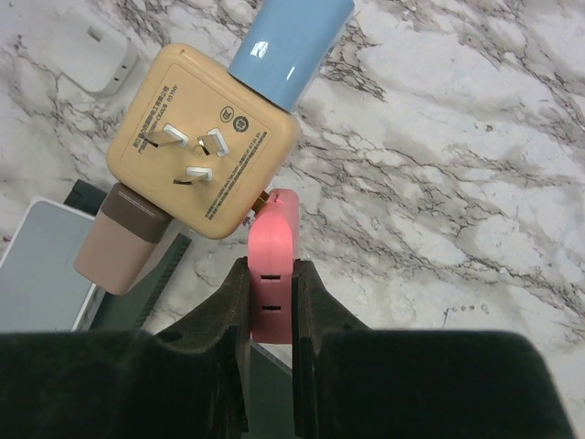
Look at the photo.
Less than 50 cm from the camera: is that where point <224, 36> is?
(A) No
(B) Yes
B
Depth difference? point <505, 239> vs. point <173, 158>.
(A) 29.1 cm
(B) 19.6 cm
B
which one is more distant point <288, 282> or point <368, 303>
(A) point <288, 282>
(B) point <368, 303>
B
Depth reading at point <466, 105>?
(A) 7.5 cm
(B) 15.9 cm
(C) 72.4 cm
(D) 33.9 cm
D
How far away from the viewer does point <468, 325> sit?
(A) 31.3 cm
(B) 15.7 cm
(C) 62.5 cm
A
Find the real distance, not the image one, between point <224, 36> and point <505, 239>.
(A) 32.1 cm
(B) 22.2 cm
A
How distant is point <288, 282> from point <466, 105>?
(A) 30.0 cm
(B) 43.3 cm
A
